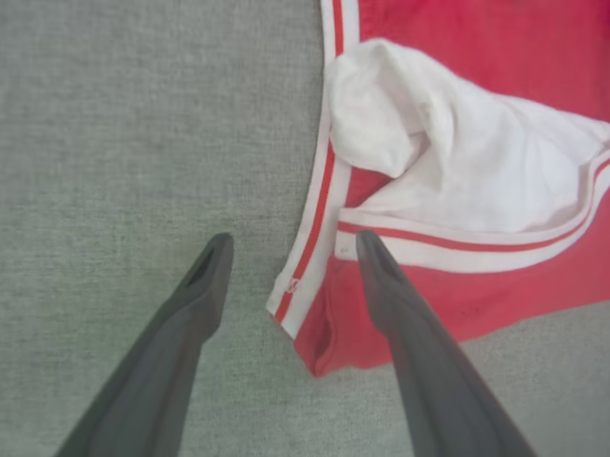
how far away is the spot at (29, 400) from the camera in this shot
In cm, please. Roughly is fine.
Looks like 11 cm.

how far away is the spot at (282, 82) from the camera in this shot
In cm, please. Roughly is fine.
Looks like 12 cm.

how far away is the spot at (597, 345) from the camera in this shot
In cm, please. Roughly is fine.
Looks like 17 cm.

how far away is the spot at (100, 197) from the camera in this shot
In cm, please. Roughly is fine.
Looks like 11 cm.

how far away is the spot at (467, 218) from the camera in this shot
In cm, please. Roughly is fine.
Looks like 12 cm.

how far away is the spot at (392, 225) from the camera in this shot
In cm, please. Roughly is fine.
Looks like 12 cm.

